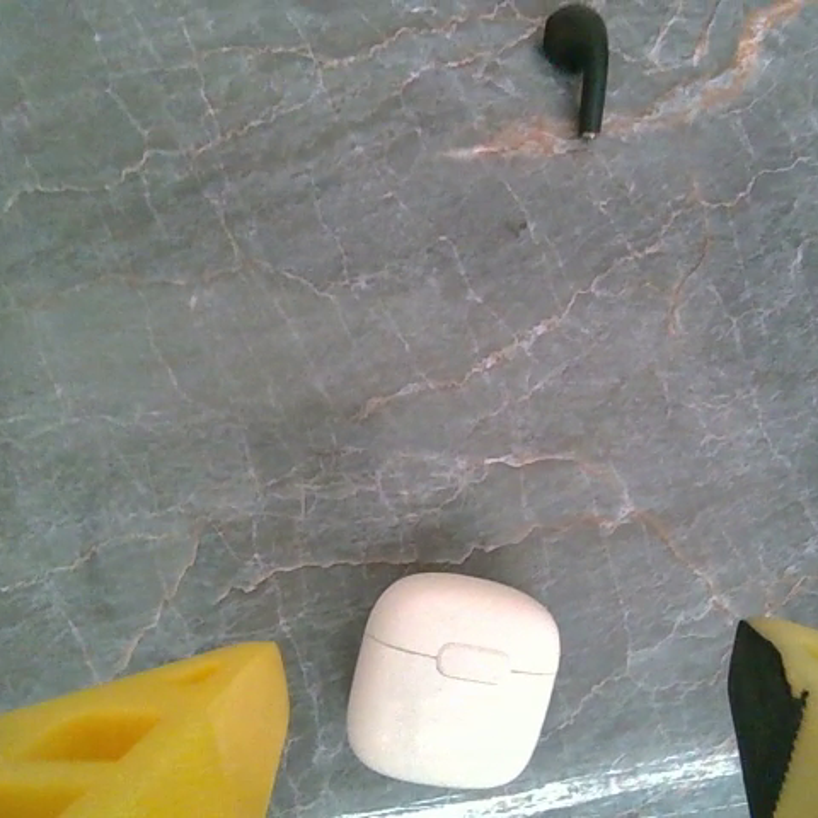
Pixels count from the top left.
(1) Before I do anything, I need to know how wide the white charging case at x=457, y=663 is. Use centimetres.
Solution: 4.4
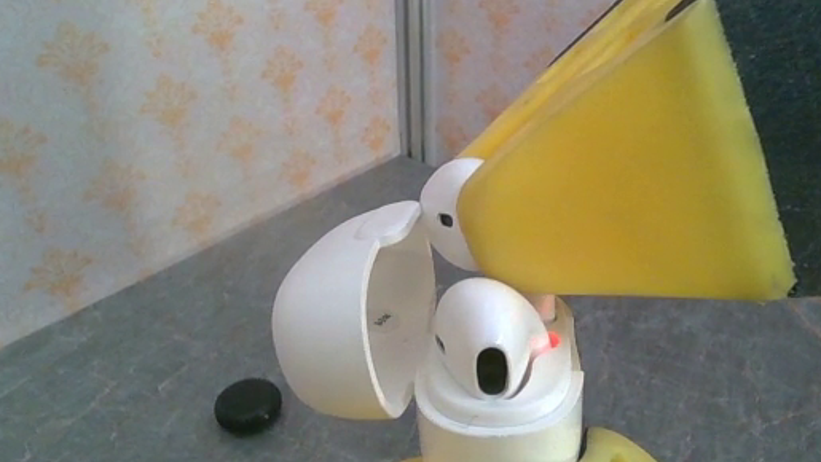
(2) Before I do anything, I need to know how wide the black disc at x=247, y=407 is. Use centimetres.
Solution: 4.8
